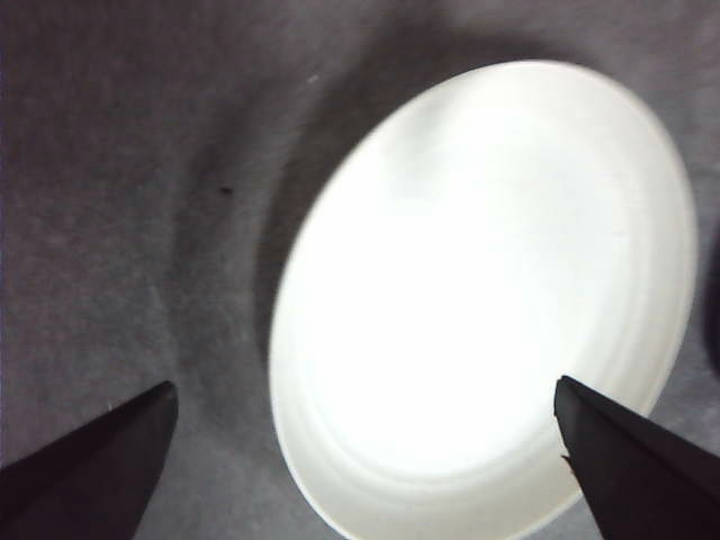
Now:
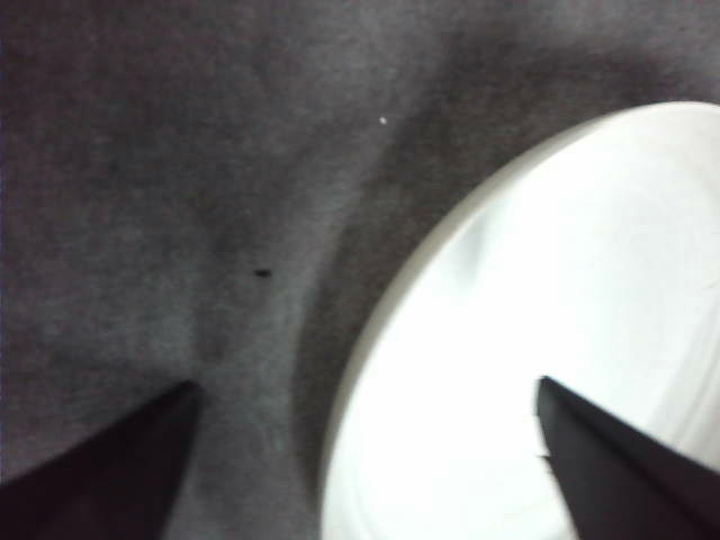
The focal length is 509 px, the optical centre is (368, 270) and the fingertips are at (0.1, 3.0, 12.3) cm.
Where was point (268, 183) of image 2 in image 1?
[228, 121]
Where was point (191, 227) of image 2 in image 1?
[170, 149]
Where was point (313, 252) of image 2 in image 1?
[264, 178]
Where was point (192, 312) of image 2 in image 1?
[173, 216]
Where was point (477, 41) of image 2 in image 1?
[383, 24]
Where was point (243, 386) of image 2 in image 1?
[213, 280]
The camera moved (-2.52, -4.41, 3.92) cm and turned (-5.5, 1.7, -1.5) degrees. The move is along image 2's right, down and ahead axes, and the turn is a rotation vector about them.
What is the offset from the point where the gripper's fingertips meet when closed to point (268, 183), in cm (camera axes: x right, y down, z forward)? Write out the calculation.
Match in image 1: (228, 121)
Lens distortion: small
With the camera's turn undone = (228, 121) rotated by (5.5, -1.7, 1.5) degrees = (211, 61)
Disparity in y = 61 − 183 = -122 px
Pixels from centre = 61 − 270 = -209 px
Depth = (focal length × move down − pixels from centre × move ahead) ÷ disparity = (509 × (-4.41) − (-209) × 3.92) ÷ (-122) = (-2244.69 − (-819.28)) ÷ (-122) = -1425.41 ÷ (-122) = 11.7 cm
Right of the camera = (x − centre x) × depth ÷ focal length = (268 − 368) × 11.7 ÷ 509 = -2.3 cm
Down from the camera = (y − centre y) × depth ÷ focal length = (183 − 270) × 11.7 ÷ 509 = -2.0 cm
From the fingertips = (right, down, depth) − fingertips = (-2.3, -2.0, 11.7) − (0.1, 3.0, 12.3) = (-2.4, -5.0, -0.6) cm
Would closing now pinch that exact spot? no
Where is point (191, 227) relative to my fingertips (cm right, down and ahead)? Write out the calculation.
Match in image 1: (170, 149)
Lens distortion: small
With the camera's turn undone = (170, 149) rotated by (5.5, -1.7, 1.5) degrees = (150, 89)
Disparity in y = 89 − 227 = -138 px
Pixels from centre = 89 − 270 = -181 px
Depth = (focal length × move down − pixels from centre × move ahead) ÷ disparity = (509 × (-4.41) − (-181) × 3.92) ÷ (-138) = (-2244.69 − (-709.52)) ÷ (-138) = -1535.17 ÷ (-138) = 11.1 cm
Right of the camera = (x − centre x) × depth ÷ focal length = (191 − 368) × 11.1 ÷ 509 = -3.9 cm
Down from the camera = (y − centre y) × depth ÷ focal length = (227 − 270) × 11.1 ÷ 509 = -0.9 cm
From the fingertips = (right, down, depth) − fingertips = (-3.9, -0.9, 11.1) − (0.1, 3.0, 12.3) = (-4.0, -3.9, -1.2) cm
Would closing now pinch that exact spot? no
